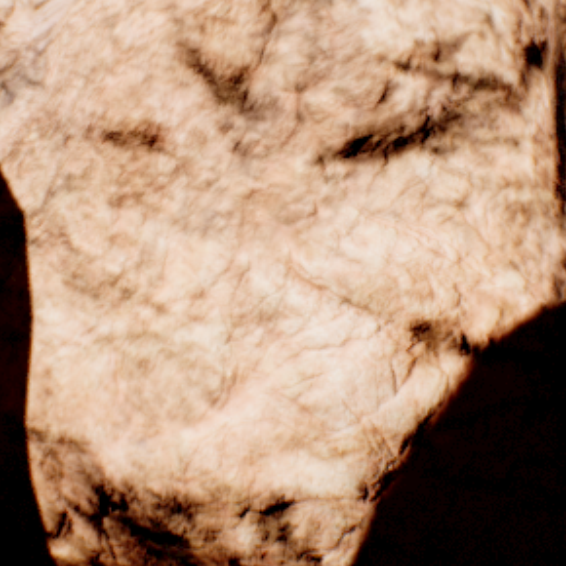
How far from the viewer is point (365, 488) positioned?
2192mm

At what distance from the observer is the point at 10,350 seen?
2.95 m

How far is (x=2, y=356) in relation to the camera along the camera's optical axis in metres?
2.98

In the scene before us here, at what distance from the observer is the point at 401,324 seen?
2147mm

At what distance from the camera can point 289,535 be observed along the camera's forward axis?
2305mm

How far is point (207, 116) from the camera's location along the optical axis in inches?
99.8

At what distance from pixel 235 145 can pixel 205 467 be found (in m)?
1.20

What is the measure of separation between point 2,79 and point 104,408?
2106 mm

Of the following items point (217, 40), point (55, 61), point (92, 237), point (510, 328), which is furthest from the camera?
point (55, 61)

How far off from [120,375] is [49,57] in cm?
178

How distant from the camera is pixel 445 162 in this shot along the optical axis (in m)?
2.24

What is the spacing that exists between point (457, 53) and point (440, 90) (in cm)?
17

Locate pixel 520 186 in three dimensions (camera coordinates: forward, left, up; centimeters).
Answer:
(226, -84, 36)

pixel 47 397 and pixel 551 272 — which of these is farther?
pixel 47 397

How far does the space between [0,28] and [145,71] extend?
1603mm

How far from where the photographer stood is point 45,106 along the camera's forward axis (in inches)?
122

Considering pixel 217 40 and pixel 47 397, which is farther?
pixel 47 397

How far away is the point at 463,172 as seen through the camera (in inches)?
88.1

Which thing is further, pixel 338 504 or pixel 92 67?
pixel 92 67

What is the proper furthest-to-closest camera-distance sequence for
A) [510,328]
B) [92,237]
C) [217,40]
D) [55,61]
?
1. [55,61]
2. [92,237]
3. [217,40]
4. [510,328]

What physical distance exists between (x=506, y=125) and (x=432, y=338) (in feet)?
2.74

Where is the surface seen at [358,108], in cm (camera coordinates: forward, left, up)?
(229, -28, 66)

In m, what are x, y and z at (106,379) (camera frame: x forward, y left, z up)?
(2.59, 0.72, -0.37)
